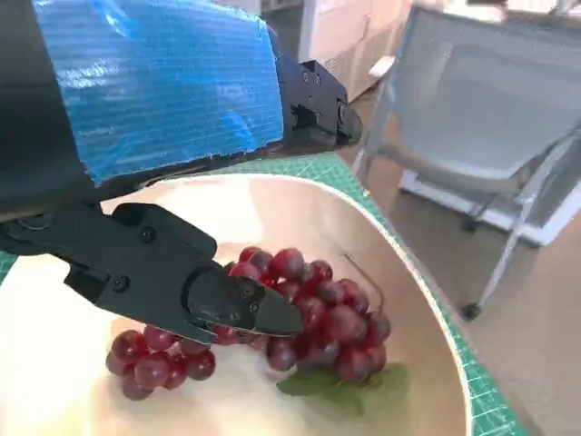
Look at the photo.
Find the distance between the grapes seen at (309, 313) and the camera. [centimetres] 20.2 cm
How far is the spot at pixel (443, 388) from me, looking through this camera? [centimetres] 19.1 cm
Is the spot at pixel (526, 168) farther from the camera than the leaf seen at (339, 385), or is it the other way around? the spot at pixel (526, 168)
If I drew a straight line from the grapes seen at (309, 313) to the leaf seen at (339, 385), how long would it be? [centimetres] 5.1 cm
